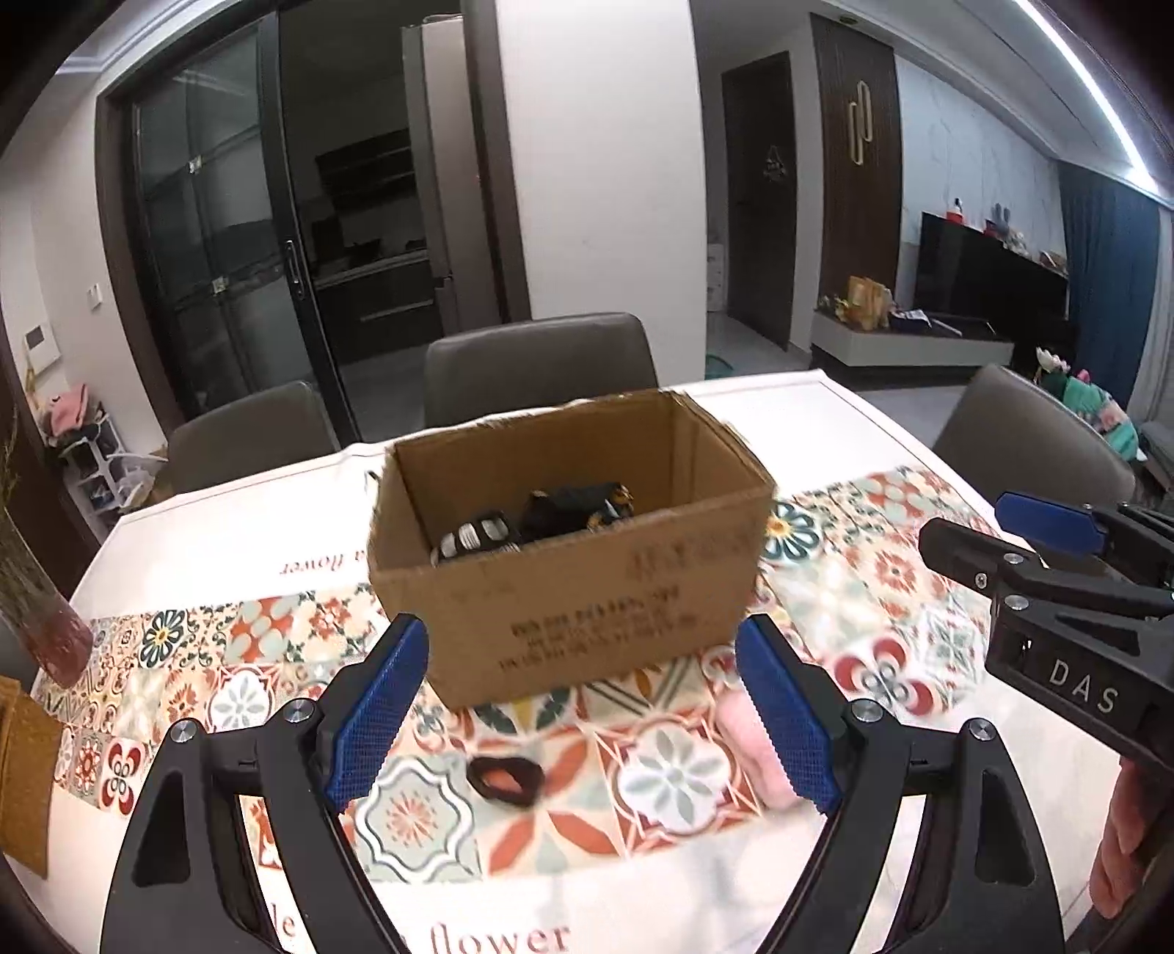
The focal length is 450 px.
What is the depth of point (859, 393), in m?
2.176
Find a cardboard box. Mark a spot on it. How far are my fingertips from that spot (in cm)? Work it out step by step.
Where the fingertips would meet: at (580, 617), depth ≈ 13.1 cm
Cardboard box: at (650, 588), depth ≈ 26.0 cm
Forward = object depth − fingertip depth = 26.0 − 13.1 = 12.9 cm
Right of the fingertips ≈ 4.1 cm
Down from the fingertips ≈ 1.7 cm
Total distance = √(forward² + right² + down²) = √(12.9² + 4.1² + 1.7²) = 13.6 cm
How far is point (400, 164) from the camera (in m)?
2.421
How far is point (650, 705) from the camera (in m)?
0.302
